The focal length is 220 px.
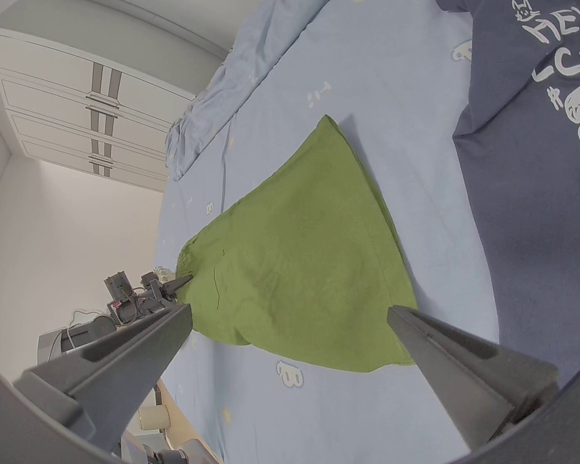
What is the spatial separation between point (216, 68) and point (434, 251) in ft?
5.447

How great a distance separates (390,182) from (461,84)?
0.415 feet

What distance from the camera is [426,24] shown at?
6.45 inches

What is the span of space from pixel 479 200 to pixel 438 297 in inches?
3.32

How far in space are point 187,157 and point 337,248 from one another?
0.828 metres

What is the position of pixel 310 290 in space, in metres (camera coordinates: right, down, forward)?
(0.022, 0.063, 0.232)

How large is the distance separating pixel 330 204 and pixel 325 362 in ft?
0.542

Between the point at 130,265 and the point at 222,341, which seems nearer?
the point at 222,341

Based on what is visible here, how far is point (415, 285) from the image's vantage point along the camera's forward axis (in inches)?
6.74

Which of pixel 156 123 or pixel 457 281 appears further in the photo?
pixel 156 123

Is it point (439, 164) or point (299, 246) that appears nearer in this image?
point (439, 164)

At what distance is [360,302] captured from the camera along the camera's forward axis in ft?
0.635

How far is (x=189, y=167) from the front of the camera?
830 mm

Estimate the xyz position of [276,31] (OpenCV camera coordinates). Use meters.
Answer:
(-0.032, -0.480, 0.385)

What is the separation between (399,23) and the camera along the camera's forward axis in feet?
0.633

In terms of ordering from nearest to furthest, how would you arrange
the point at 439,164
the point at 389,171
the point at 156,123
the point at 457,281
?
the point at 457,281
the point at 439,164
the point at 389,171
the point at 156,123

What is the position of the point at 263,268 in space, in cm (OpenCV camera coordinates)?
(-3.4, 4.7, 27.8)

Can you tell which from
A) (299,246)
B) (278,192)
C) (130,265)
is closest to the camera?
(299,246)

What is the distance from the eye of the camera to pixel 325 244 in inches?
9.23

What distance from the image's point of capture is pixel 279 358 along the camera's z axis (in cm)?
27.6

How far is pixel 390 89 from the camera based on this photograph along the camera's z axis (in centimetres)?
20.5

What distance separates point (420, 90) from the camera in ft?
0.585

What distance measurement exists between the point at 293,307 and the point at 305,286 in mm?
28
